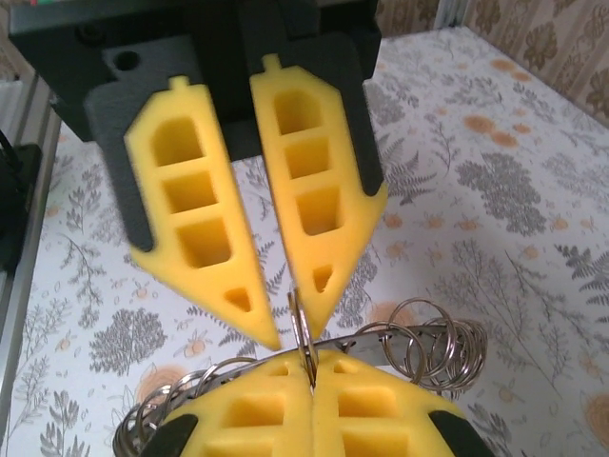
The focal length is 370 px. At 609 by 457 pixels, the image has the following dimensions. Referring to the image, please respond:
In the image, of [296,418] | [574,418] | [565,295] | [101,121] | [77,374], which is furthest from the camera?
[565,295]

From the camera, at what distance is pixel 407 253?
36.7cm

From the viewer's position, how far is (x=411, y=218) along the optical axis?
39.5cm

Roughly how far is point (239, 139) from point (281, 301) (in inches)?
8.78

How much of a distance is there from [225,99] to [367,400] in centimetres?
9.6

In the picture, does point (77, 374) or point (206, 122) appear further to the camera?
point (77, 374)

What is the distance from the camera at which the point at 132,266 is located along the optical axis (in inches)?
14.26

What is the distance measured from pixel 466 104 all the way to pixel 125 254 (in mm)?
488

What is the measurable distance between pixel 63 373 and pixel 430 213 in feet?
1.215

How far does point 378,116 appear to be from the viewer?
20.25 inches

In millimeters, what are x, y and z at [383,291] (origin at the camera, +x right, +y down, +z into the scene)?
(70, 58, 340)

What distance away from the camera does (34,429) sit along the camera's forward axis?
271 mm

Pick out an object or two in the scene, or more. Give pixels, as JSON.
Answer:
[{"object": "keyring", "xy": [433, 344]}]

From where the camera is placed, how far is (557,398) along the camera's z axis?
0.279 meters

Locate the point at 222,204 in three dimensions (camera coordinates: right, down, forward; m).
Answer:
(-0.019, -0.005, 0.085)

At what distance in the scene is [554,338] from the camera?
1.014 ft

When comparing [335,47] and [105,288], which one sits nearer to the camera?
[335,47]

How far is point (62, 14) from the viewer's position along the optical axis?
0.086 meters
